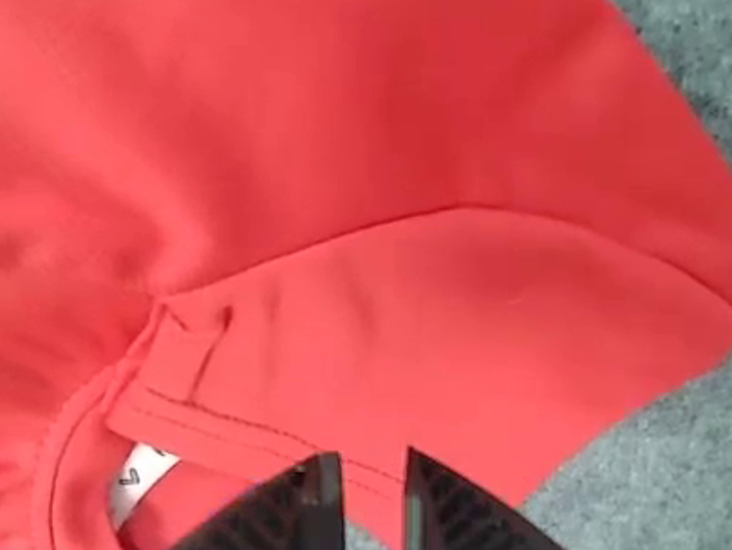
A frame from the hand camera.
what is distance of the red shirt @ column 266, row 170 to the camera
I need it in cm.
~12 cm.

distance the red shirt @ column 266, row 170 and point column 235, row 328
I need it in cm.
~3 cm.

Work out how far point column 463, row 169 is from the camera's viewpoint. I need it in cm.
~15 cm.

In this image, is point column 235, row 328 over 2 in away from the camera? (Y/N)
Y.

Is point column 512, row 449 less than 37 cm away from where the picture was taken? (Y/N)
Y.

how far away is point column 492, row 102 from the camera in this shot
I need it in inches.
~6 in.

